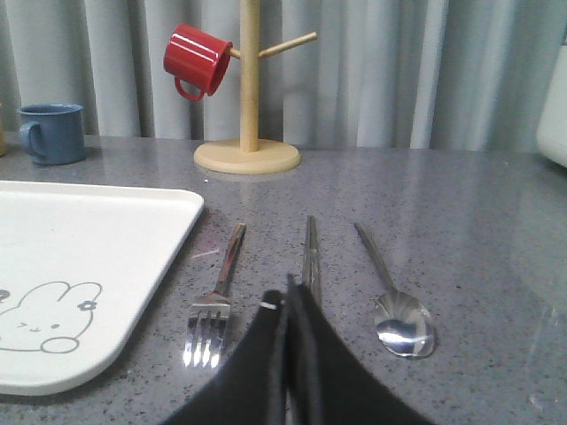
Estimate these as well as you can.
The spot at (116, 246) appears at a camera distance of 35.6 cm.
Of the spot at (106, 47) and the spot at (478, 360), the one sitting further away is the spot at (106, 47).
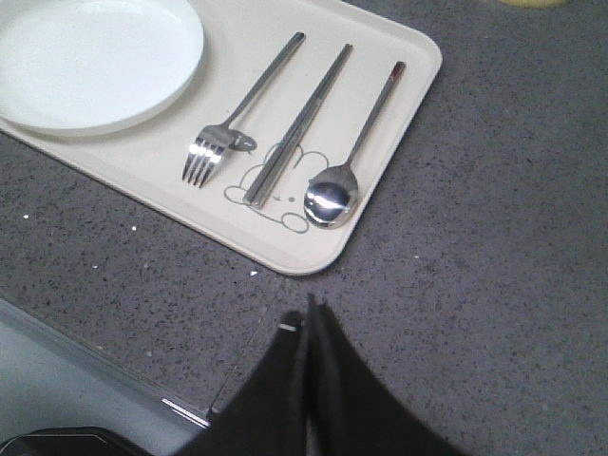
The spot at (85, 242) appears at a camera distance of 31.2 cm.
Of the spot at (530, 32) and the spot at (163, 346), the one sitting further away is the spot at (530, 32).
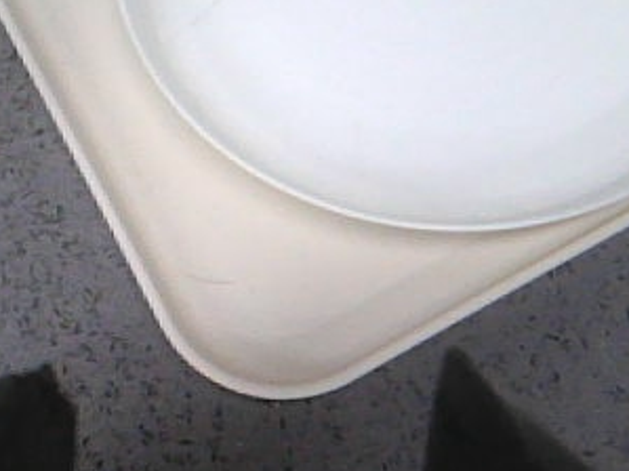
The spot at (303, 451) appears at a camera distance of 25.4 cm.
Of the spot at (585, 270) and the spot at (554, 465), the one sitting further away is the spot at (585, 270).
